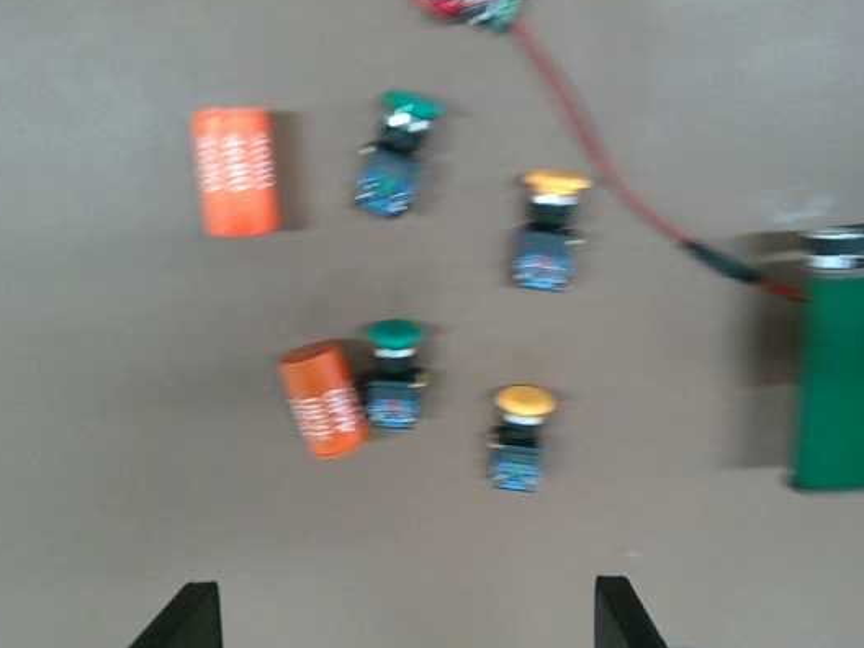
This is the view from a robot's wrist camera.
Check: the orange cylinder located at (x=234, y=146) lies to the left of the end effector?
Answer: Yes.
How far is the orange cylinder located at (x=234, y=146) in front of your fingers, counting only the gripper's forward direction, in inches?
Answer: Roughly 10.2 in ahead of the tips.
